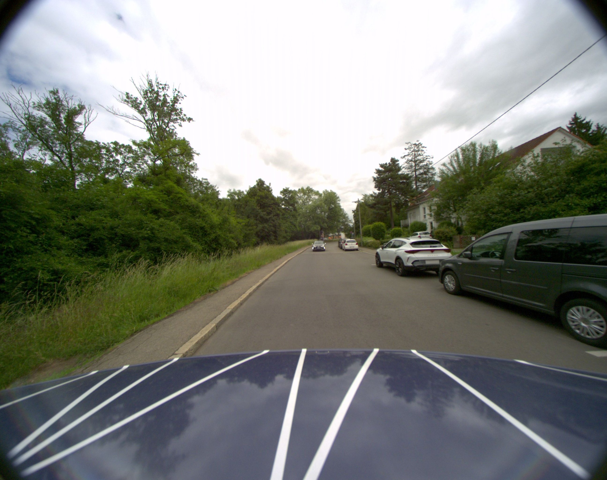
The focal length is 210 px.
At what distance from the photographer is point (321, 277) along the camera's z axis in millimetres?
8868

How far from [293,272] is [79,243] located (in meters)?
8.86

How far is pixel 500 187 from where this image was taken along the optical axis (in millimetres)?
9942

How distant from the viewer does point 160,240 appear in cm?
1006

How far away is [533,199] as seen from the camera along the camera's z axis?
29.4ft

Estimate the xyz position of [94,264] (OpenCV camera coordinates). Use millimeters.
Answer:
(-7907, 842, 8005)

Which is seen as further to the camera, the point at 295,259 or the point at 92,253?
the point at 295,259

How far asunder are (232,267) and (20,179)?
267 inches

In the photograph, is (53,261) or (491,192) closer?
(53,261)

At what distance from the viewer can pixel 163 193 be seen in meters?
12.9

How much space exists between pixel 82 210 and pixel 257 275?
8.44 metres

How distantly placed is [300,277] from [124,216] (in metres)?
9.05

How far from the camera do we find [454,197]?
2531cm

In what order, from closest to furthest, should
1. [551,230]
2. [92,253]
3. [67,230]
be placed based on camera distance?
[551,230]
[67,230]
[92,253]

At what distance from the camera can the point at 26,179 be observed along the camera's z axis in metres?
6.38

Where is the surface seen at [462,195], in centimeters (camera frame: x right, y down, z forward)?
(1707, -507, 2306)

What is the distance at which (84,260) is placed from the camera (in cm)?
828

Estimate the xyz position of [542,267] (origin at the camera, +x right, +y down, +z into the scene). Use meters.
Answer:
(3.79, 0.40, 3.39)

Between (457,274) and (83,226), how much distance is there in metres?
13.0

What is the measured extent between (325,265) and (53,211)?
12365 millimetres

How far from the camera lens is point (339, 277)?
343 inches

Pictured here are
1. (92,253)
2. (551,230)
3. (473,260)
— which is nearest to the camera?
(551,230)

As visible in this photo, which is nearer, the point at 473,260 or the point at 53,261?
the point at 473,260
